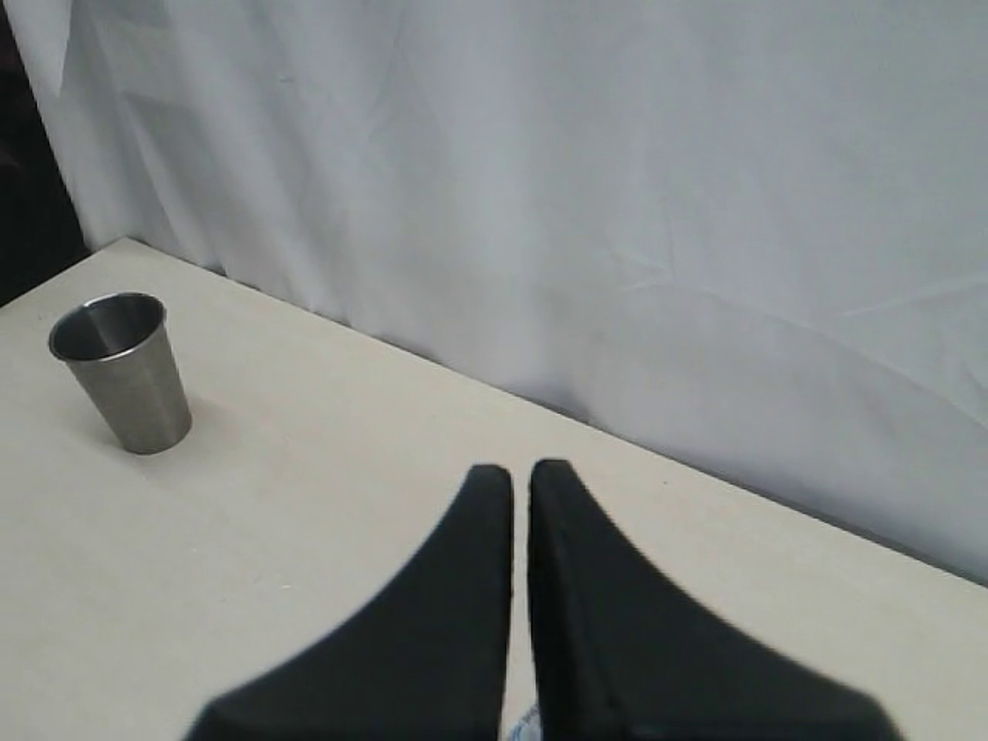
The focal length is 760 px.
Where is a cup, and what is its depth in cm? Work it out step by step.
Pixel: (122, 372)
Edge pixels: (100, 299), (137, 453)
Span in the image = sqrt((137 - 100)^2 + (453 - 299)^2) = 158 px
True span ≈ 14.2 cm
Distance from the camera = focal length * true span / span in the image = 760 * 14.2 / 158 = 68.3 cm
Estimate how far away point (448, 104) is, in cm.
59.1
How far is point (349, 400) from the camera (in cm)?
73.9
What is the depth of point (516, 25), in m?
0.52
